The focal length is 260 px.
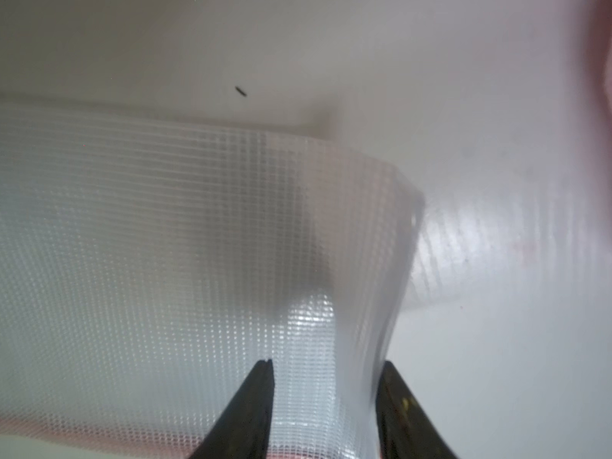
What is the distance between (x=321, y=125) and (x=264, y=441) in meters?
0.10

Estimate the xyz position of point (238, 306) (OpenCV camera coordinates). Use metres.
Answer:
(-0.032, 0.034, 0.125)

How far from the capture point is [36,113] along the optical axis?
0.346 ft

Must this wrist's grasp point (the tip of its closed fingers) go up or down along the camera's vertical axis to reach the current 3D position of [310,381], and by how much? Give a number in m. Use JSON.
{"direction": "down", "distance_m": 0.023}

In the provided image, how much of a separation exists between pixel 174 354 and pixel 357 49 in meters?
0.15

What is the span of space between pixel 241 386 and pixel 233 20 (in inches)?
4.11

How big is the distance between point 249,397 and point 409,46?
10.7 cm

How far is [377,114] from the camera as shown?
0.267ft

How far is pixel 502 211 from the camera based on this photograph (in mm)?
87

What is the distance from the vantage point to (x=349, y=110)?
8.2 centimetres

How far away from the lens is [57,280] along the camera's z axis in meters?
0.13

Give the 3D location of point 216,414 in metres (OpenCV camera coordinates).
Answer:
(-0.048, 0.094, 0.144)

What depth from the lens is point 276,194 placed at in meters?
0.11

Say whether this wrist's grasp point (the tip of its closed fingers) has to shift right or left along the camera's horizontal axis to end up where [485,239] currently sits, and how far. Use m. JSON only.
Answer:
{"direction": "right", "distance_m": 0.060}

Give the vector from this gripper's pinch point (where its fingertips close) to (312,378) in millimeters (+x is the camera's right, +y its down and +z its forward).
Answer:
(-3, 21, 36)

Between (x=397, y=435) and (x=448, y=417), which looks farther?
(x=448, y=417)

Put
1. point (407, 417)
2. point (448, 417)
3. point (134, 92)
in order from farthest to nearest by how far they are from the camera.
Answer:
point (448, 417)
point (134, 92)
point (407, 417)

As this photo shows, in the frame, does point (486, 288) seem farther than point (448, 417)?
No

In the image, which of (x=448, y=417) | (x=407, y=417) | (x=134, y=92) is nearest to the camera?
(x=407, y=417)

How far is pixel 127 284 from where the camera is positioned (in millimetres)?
127

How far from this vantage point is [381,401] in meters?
0.08

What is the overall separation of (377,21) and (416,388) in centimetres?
14.2

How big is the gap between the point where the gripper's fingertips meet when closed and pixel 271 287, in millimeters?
42

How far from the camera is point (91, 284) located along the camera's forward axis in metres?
0.13

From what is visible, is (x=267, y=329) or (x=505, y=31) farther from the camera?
(x=267, y=329)

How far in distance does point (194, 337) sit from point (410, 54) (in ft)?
0.47

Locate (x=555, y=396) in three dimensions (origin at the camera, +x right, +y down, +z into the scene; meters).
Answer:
(0.117, 0.073, 0.111)
